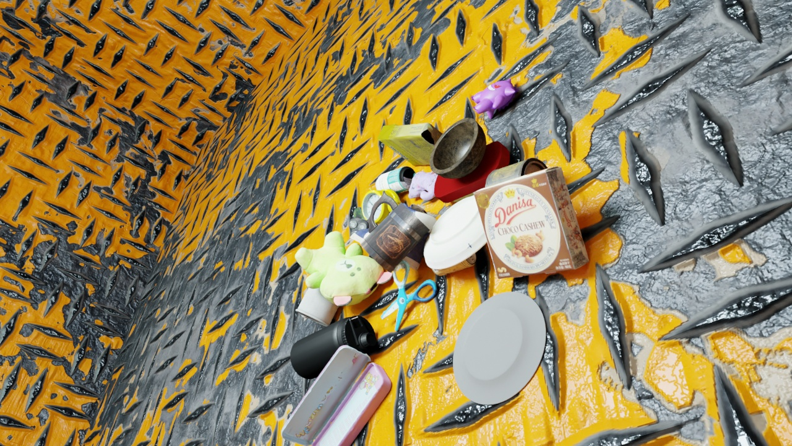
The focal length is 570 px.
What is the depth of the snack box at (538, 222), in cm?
84.6
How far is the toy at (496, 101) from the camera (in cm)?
115.3
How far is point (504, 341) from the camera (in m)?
0.853
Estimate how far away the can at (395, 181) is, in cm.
130.6
